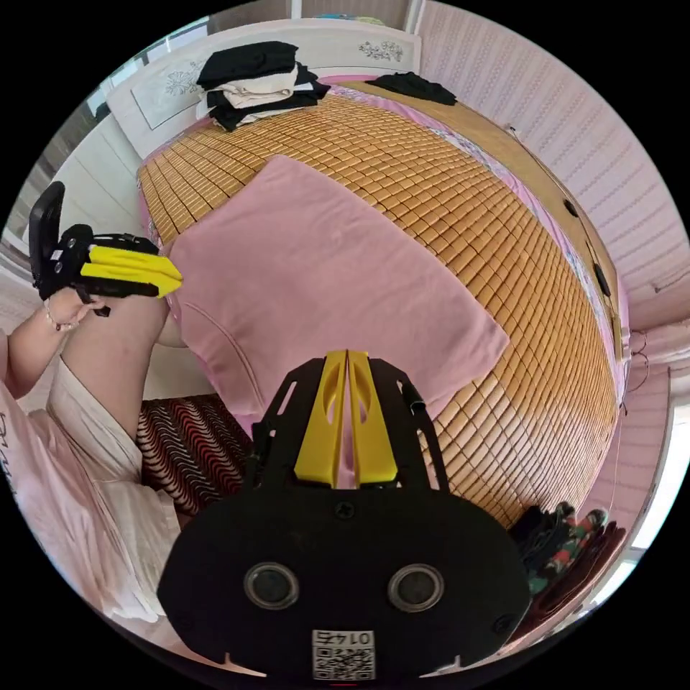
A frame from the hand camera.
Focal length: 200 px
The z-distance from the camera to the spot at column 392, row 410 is 80 mm.
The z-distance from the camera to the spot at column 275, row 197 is 276 mm.
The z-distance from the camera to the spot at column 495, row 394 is 262 mm.
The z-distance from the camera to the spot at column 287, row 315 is 251 mm.
